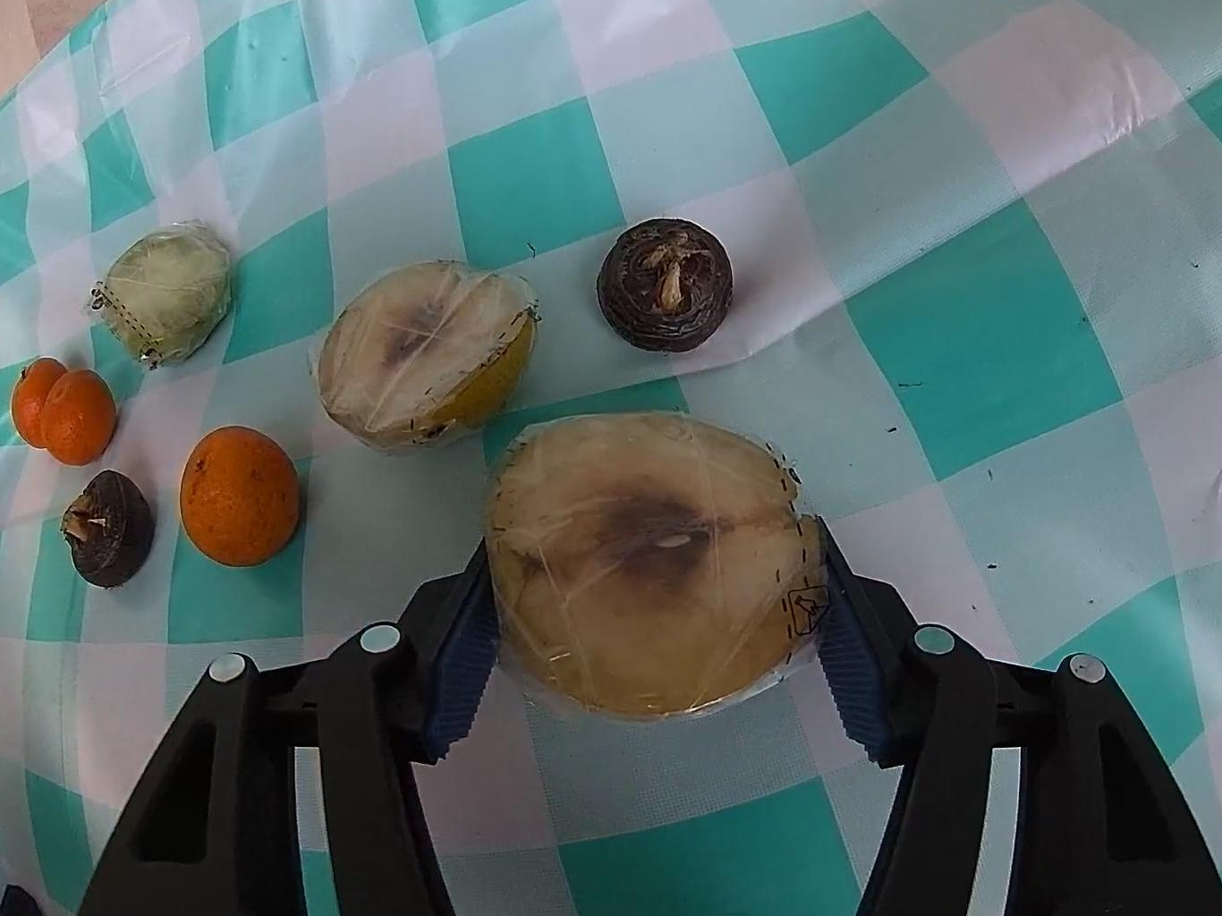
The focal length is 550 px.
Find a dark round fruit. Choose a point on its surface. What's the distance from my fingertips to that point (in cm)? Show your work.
Where the fingertips would meet: at (660, 546), depth: about 12.9 cm
Dark round fruit: at (663, 284), depth: about 14.8 cm
Forward = object depth - fingertip depth = 14.8 - 12.9 = 1.9 cm
Right of the fingertips: about 0.1 cm
Down from the fingertips: about -6.6 cm
Distance = sqrt(forward^2 + right^2 + down^2) = sqrt(1.9^2 + 0.1^2 + (-6.6)^2) = 6.9 cm
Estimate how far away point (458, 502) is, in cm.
13.5
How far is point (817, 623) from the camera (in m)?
0.09
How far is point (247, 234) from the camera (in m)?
0.19
